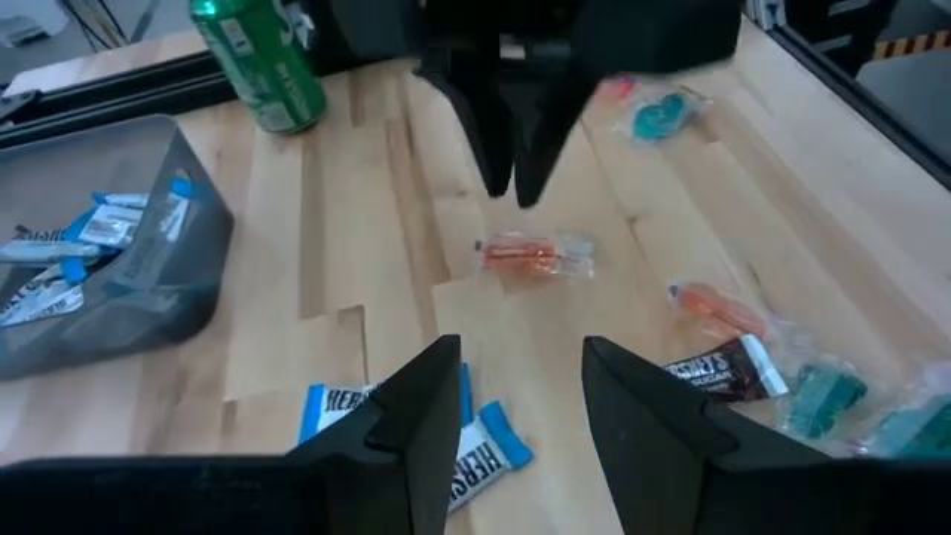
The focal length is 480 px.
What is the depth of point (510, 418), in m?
0.25
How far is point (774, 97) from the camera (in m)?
0.36
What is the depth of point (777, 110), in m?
0.35
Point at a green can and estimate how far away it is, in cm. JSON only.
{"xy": [245, 27], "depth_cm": 34.1}
